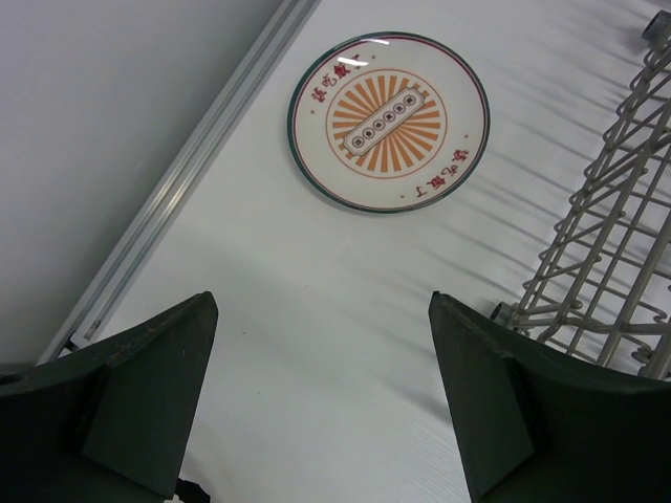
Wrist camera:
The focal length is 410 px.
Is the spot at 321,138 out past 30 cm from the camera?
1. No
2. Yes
2
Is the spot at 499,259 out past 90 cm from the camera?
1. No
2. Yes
1
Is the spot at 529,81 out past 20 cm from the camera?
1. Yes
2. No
1
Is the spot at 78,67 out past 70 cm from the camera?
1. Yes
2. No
2
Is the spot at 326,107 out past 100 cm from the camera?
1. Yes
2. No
2
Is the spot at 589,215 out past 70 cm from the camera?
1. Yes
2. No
2
